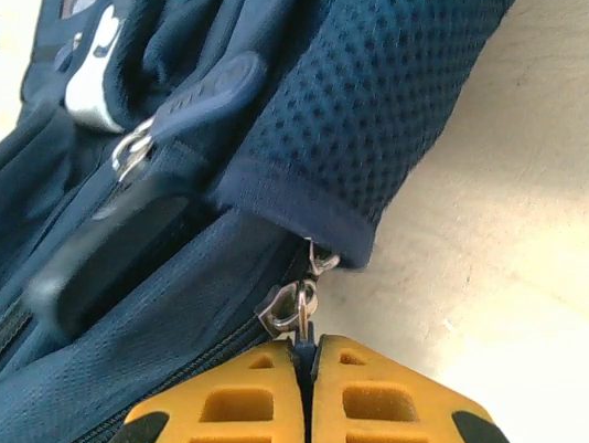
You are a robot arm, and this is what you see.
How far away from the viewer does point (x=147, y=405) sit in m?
0.067
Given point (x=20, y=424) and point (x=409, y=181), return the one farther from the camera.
point (x=409, y=181)
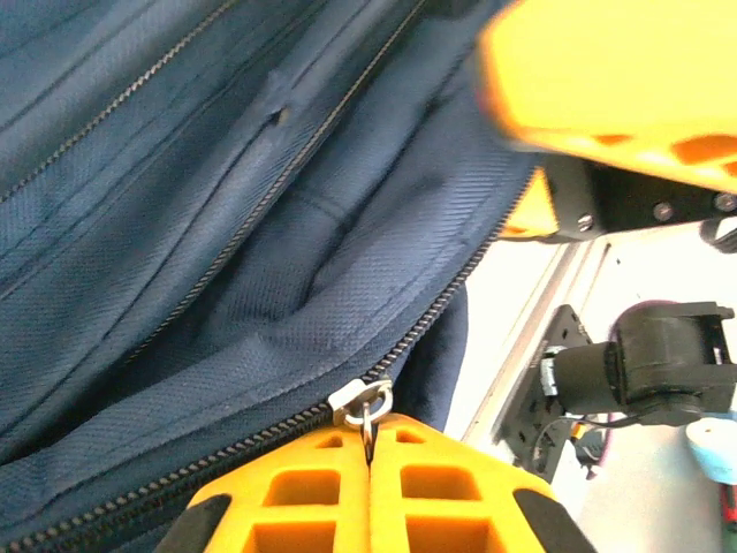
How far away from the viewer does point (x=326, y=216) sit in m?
0.111
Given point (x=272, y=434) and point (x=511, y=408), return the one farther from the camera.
point (x=511, y=408)
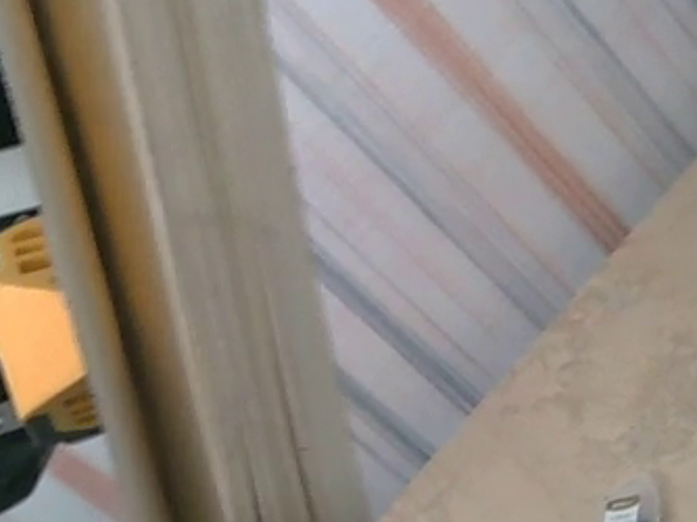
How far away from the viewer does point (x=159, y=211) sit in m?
0.070
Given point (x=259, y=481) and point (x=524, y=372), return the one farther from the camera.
point (x=524, y=372)
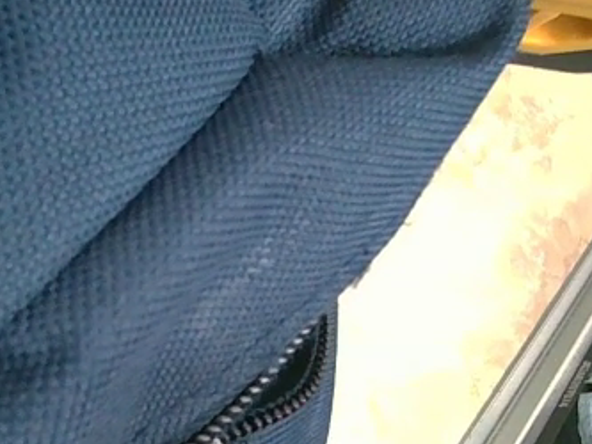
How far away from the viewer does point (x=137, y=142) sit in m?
0.066
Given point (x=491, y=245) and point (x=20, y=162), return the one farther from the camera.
point (x=491, y=245)
